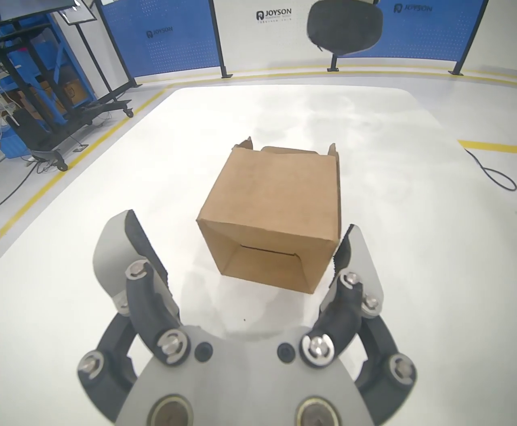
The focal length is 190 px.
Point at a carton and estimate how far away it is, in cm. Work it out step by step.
Pixel: (274, 194)
Edges: (198, 214), (340, 220)
Size in the image = √((340 - 198)² + (220 - 214)²) = 142 px
Actual size ≈ 8.1 cm
Distance from the camera = focal length × actual size / size in the image = 190 × 8.1 / 142 = 10.8 cm
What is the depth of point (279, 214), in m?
0.108
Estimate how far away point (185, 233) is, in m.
0.208
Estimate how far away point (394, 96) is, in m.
0.410
